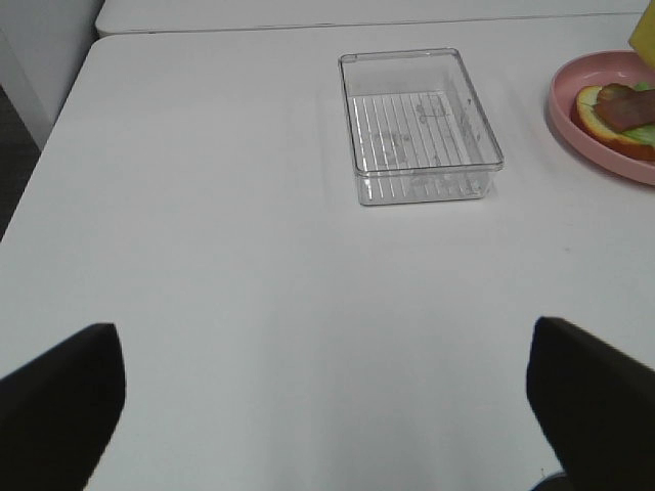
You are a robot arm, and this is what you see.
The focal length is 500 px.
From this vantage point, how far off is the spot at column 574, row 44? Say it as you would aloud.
Sixty-five centimetres
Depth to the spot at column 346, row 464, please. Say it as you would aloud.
Thirty-three centimetres
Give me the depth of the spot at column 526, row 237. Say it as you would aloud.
Forty-five centimetres
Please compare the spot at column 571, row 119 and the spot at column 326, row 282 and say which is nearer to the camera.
The spot at column 326, row 282
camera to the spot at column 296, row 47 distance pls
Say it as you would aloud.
Sixty-six centimetres
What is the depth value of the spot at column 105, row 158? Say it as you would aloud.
Fifty-three centimetres
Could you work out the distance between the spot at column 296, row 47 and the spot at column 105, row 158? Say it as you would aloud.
Twenty-eight centimetres
